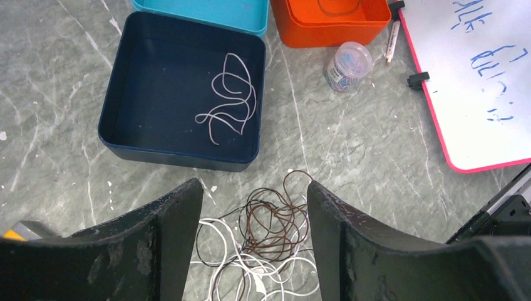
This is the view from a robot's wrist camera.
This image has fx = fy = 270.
To be centred horizontally in the shot, must the dark blue tray @ (172, 49) move to the right or to the left?
Answer:
right
How must the orange tray @ (323, 23) translate in the camera frame (left/right, up/down, forward/back) to arrive where the dark blue tray @ (172, 49) is? (Unit: cm)
Answer:
left by 22.7; down by 4.6; back by 1.5
